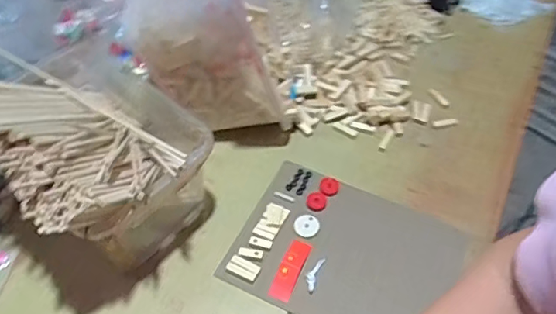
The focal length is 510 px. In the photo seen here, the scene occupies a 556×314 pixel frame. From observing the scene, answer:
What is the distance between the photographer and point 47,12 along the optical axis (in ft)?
2.595

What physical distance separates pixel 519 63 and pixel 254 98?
0.462 metres

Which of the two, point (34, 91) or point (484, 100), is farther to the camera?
point (484, 100)

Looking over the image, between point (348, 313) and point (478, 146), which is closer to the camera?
point (348, 313)

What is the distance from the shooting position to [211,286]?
2.193ft

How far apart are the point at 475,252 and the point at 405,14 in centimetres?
45.0

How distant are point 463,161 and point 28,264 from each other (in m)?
0.636

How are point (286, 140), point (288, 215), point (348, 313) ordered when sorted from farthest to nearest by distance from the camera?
point (286, 140) → point (288, 215) → point (348, 313)

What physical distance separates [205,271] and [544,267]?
44.8 cm

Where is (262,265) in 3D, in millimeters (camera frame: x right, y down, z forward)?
(-21, 143, 677)

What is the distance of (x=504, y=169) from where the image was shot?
76.0cm

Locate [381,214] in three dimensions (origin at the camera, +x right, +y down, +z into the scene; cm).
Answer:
(14.9, 8.2, 73.0)

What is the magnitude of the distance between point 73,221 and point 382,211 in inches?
16.50

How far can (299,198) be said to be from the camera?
741 mm

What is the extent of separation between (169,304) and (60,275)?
15.0 centimetres

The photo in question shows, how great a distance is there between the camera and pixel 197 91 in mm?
700

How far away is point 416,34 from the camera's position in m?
0.907

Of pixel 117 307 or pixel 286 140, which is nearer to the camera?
pixel 117 307

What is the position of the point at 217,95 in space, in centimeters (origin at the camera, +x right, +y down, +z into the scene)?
(-8.5, -8.7, 72.4)

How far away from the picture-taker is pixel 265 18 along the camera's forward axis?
31.18 inches

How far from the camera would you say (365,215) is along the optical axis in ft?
2.386

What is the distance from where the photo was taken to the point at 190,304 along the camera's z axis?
65.6 cm

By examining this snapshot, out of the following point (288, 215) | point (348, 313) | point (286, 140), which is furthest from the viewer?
point (286, 140)
